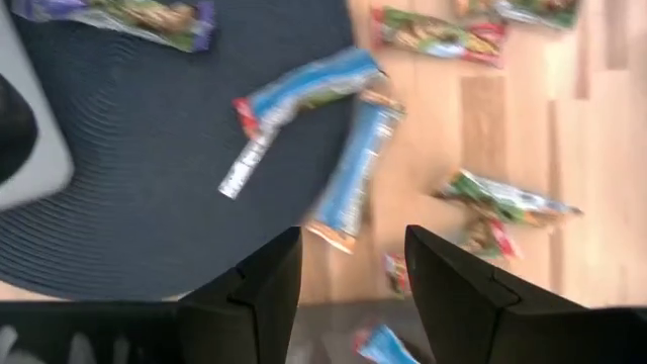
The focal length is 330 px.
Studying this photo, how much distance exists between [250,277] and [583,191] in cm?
37.5

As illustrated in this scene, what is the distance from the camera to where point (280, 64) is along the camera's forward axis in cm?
27.4

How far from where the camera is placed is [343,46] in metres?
0.280

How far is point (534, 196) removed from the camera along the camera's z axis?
0.293 meters

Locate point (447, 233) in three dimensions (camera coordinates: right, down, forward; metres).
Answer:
(0.115, 0.045, 0.308)

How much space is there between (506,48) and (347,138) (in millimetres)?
173

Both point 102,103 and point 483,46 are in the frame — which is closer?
point 102,103

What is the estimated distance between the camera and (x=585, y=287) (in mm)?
334

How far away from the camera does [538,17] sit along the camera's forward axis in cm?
28.9

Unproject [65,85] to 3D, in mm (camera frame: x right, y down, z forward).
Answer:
(-203, -78, 253)

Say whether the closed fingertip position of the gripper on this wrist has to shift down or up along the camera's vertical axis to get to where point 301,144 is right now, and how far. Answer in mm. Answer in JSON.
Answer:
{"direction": "up", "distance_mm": 54}

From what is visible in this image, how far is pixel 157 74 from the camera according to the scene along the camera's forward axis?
262mm

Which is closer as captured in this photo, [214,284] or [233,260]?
[214,284]

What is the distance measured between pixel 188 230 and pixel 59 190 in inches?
4.10

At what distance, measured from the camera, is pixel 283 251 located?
8.5 centimetres

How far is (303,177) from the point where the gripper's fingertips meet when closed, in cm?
17.9

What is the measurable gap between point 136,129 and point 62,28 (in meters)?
0.092

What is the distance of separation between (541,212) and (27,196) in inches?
16.54

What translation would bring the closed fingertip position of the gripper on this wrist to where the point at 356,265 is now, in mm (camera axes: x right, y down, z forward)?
(18, 54, 189)

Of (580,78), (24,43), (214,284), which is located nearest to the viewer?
(214,284)

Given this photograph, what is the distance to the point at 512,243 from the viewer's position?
1.045ft

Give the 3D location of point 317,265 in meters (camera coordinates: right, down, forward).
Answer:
(-0.007, 0.072, 0.293)

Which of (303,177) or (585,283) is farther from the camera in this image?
(585,283)

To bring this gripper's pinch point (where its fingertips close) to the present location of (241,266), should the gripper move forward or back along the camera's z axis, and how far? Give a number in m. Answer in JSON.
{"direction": "back", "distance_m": 0.033}

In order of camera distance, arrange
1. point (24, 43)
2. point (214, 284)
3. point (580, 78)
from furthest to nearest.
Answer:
1. point (580, 78)
2. point (24, 43)
3. point (214, 284)

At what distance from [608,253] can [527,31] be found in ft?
0.786

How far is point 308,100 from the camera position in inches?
10.29
